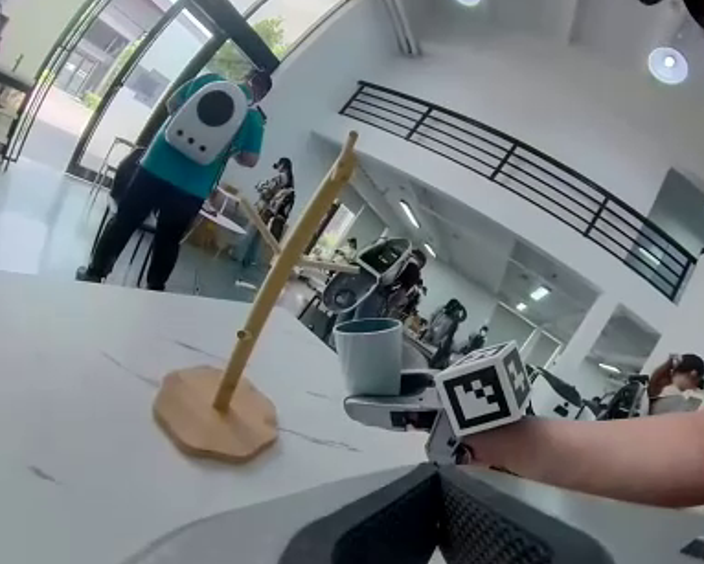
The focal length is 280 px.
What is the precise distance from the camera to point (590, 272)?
2.667 metres

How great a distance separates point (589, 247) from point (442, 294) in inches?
102.50

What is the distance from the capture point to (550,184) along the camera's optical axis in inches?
123.00

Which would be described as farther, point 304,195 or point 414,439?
point 304,195

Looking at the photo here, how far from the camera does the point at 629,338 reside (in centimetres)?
243.7

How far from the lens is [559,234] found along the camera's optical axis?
9.681 feet

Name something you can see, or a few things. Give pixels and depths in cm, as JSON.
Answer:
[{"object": "cup", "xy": [368, 353], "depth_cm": 28.9}, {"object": "mug tree", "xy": [239, 346], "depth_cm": 31.4}]

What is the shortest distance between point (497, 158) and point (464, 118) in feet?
2.945

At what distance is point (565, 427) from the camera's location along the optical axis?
18.8 cm

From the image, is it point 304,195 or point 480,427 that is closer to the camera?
point 480,427

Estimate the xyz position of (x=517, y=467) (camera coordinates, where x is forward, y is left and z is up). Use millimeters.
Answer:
(195, -150, -178)

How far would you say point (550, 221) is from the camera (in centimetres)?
303.6

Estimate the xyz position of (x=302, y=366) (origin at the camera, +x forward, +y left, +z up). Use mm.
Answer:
(558, 104, -167)

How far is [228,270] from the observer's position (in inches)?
142.02

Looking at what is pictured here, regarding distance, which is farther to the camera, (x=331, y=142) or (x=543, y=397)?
(x=331, y=142)

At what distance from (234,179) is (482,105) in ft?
12.686

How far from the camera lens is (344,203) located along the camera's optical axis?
5925 mm

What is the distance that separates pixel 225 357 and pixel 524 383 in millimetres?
443
